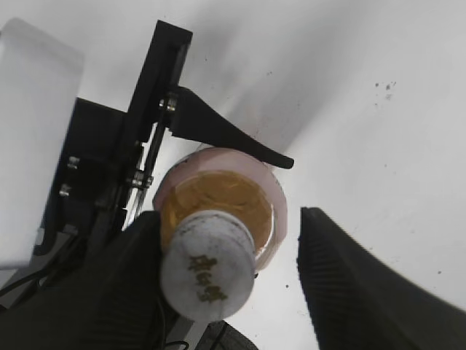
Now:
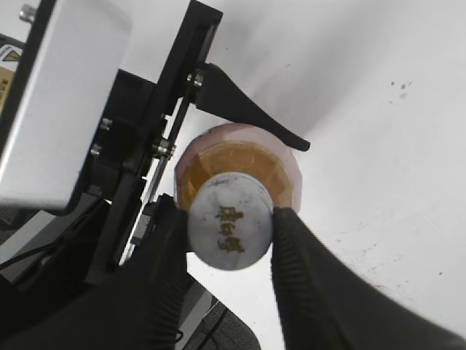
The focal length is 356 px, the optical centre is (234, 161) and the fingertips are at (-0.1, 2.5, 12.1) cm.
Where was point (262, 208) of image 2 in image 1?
[235, 249]
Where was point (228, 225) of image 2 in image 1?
[203, 274]
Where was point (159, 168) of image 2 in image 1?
[138, 198]
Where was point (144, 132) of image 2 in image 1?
[115, 167]
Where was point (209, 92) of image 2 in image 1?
[183, 117]
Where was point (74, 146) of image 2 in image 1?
[30, 202]
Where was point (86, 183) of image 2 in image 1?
[59, 223]
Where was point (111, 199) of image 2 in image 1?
[87, 237]
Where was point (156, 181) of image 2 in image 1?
[136, 210]
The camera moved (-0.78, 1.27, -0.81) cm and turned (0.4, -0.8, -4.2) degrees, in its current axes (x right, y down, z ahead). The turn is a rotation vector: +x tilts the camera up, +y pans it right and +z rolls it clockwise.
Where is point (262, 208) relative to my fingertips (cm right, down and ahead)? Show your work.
In image 1: (235, 249)
Lens distortion: small
Without the rotation = (235, 249) rotated by (-0.4, 0.8, 4.2) degrees = (233, 252)
Parallax in y = 252 − 208 = 44 px
Pixels from centre = 252 − 161 = 91 px
Depth = (focal length × move down − pixels from centre × move ahead) / parallax = (356 × 1.27 − 91 × (-0.81)) / 44 = (452.12 − (-73.71)) / 44 = 525.83 / 44 = 12.0 cm
Right of the camera = (x − centre x) × depth / focal length = (262 − 234) × 12.0 / 356 = 0.9 cm
Down from the camera = (y − centre y) × depth / focal length = (208 − 161) × 12.0 / 356 = 1.6 cm
From the fingertips = (right, down, depth) − fingertips = (0.9, 1.6, 12.0) − (-0.1, 2.5, 12.1) = (1.0, -0.9, -0.1) cm
Is that point where the fingertips would close? yes
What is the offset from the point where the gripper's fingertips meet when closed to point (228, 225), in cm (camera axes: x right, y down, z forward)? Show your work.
In image 1: (203, 274)
Lens distortion: small
Without the rotation = (203, 274) rotated by (-0.4, 0.8, 4.2) degrees = (200, 274)
Parallax in y = 274 − 225 = 49 px
Pixels from centre = 274 − 161 = 113 px
Depth = (focal length × move down − pixels from centre × move ahead) / parallax = (356 × 1.27 − 113 × (-0.81)) / 49 = (452.12 − (-91.53)) / 49 = 543.65 / 49 = 11.1 cm
Right of the camera = (x − centre x) × depth / focal length = (228 − 234) × 11.1 / 356 = -0.2 cm
Down from the camera = (y − centre y) × depth / focal length = (225 − 161) × 11.1 / 356 = 2.0 cm
From the fingertips = (right, down, depth) − fingertips = (-0.2, 2.0, 11.1) − (-0.1, 2.5, 12.1) = (-0.1, -0.5, -1.0) cm
Is that point where the fingertips would close? yes
